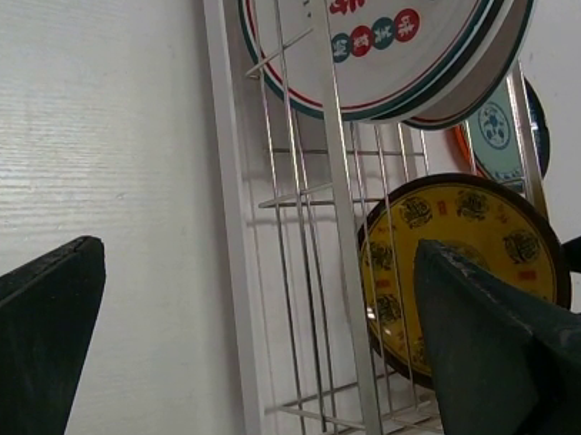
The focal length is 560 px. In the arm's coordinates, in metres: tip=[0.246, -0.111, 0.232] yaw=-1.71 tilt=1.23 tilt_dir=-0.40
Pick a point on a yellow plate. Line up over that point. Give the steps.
Yellow plate: pixel (466, 211)
Going straight down, the gripper lands at: (45, 296)
Offset right in the picture ≈ 0.248 m
Offset up in the picture ≈ 0.063 m
Picture right, in the arm's axes = (cos(yaw), sin(yaw)) = (cos(-1.71), sin(-1.71)) = (-0.139, -0.990)
Picture up, in the arm's axes = (-sin(yaw), cos(yaw)) = (0.990, -0.139)
Move = offset right · picture right + offset up · picture up = 0.248 · (-0.139, -0.990) + 0.063 · (0.990, -0.139) = (0.028, -0.254) m
New position = tip + move = (0.246, -0.111) + (0.028, -0.254) = (0.274, -0.365) m
Length of the move = √(0.028² + (-0.254)²) = 0.256 m
Already lined up (within 0.02 m)? 0.256 ≥ 0.02, so no
